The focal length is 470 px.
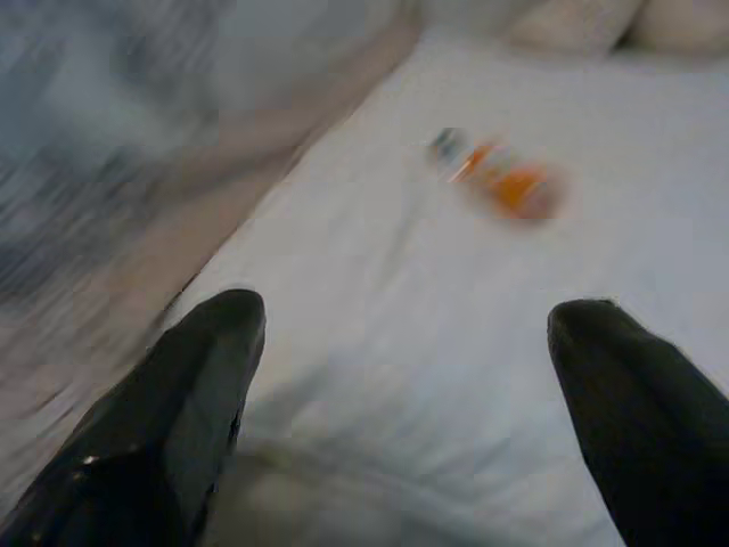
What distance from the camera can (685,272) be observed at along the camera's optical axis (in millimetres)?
416

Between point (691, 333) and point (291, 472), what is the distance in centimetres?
32.0

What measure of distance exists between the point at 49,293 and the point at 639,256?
48.0cm

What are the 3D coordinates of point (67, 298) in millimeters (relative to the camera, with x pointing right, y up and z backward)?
(-203, -16, -313)

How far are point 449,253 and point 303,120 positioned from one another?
0.336 meters

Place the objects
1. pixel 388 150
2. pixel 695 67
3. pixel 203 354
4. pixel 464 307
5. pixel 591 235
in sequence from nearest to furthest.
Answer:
pixel 203 354 → pixel 464 307 → pixel 591 235 → pixel 388 150 → pixel 695 67

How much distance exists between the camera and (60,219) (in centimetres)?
31.5

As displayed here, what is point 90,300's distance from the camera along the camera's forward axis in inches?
12.60

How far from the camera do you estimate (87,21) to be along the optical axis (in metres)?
0.327

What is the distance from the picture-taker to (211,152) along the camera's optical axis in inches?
18.00

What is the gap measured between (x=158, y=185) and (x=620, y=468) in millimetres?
402

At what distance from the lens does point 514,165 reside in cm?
47.0

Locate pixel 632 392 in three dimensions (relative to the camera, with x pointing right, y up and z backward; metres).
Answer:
(0.039, -0.018, -0.070)

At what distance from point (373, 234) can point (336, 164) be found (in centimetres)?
16.3

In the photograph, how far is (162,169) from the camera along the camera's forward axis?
1.303ft

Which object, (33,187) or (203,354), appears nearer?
(203,354)

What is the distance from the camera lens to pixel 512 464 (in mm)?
303

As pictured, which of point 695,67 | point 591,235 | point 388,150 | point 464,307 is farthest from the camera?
point 695,67

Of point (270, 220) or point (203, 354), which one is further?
point (270, 220)

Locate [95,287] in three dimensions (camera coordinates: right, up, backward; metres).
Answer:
(-0.193, -0.009, -0.328)

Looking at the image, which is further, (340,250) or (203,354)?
(340,250)

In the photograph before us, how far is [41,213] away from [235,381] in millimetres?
295

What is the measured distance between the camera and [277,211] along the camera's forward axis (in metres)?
0.475
